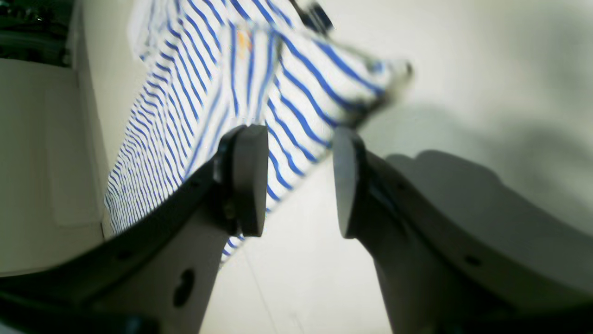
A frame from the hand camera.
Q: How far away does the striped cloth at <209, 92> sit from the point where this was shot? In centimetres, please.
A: Along the camera's viewing axis, the striped cloth at <209, 92> is 31.1 centimetres out.
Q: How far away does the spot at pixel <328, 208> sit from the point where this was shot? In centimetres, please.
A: Along the camera's viewing axis, the spot at pixel <328, 208> is 19.8 centimetres out.
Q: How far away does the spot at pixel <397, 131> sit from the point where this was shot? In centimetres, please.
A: Along the camera's viewing axis, the spot at pixel <397, 131> is 16.3 centimetres out.
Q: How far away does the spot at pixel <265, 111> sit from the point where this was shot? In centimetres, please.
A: Along the camera's viewing axis, the spot at pixel <265, 111> is 24.4 centimetres out.
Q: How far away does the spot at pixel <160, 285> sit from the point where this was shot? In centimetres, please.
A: Along the camera's viewing axis, the spot at pixel <160, 285> is 6.0 centimetres out.
